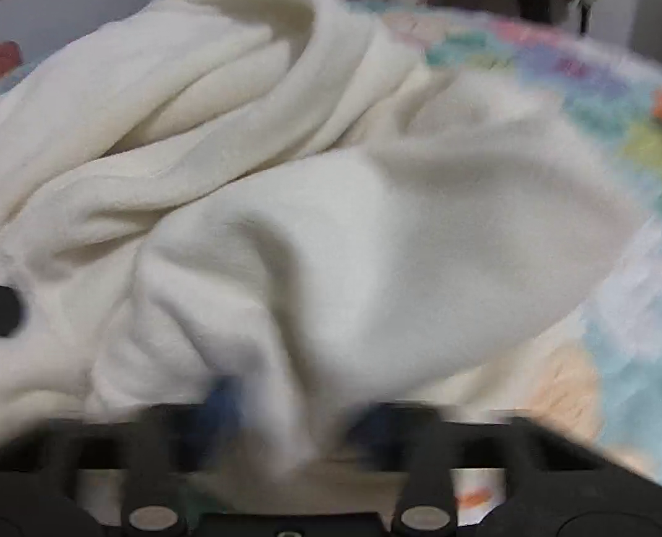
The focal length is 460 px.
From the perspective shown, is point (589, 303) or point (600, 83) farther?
point (600, 83)

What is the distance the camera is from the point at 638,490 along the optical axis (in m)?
0.06

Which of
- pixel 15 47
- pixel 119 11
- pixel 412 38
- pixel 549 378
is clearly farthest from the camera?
pixel 119 11

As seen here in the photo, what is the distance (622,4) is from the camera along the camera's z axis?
34.79 inches

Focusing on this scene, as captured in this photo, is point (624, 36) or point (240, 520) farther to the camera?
point (624, 36)

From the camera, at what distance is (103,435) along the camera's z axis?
2.88 inches

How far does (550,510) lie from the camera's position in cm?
5.5

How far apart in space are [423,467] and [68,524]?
54mm

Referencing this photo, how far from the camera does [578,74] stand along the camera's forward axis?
0.43m

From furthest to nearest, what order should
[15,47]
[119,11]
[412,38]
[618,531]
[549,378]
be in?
[119,11] > [15,47] > [412,38] > [549,378] > [618,531]

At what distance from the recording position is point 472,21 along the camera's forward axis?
579 mm

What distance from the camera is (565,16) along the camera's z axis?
2.662ft

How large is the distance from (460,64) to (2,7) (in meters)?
1.15

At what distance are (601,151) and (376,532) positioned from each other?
340 mm

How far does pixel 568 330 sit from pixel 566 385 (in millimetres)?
30

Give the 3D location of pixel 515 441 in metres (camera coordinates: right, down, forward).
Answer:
(0.034, 0.031, 0.075)

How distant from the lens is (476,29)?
537 mm

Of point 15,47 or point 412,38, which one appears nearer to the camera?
point 412,38

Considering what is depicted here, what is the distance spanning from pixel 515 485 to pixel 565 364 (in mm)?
133

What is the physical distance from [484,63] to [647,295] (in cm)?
32.9

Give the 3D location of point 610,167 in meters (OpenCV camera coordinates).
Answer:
(0.203, -0.073, 0.284)

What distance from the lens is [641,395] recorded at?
158mm

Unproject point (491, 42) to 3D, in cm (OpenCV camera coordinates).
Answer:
(19.9, -27.3, 49.2)
